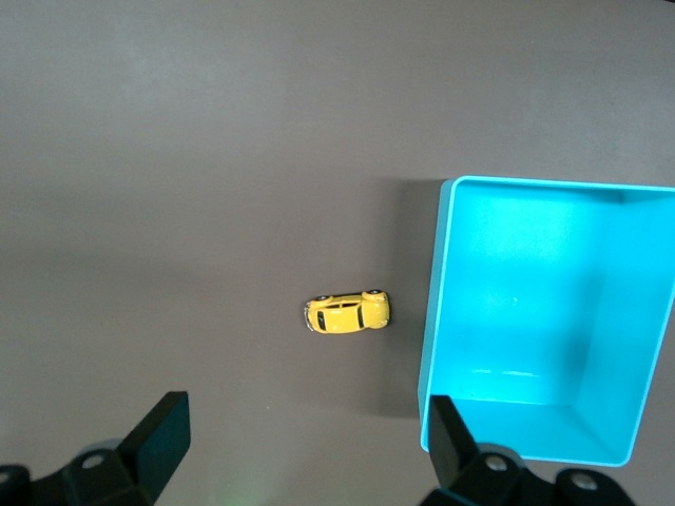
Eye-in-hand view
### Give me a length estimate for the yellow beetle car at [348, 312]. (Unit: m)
0.107 meters

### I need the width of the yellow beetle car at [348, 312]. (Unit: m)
0.046 meters

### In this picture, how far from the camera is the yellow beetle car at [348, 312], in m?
0.502 meters

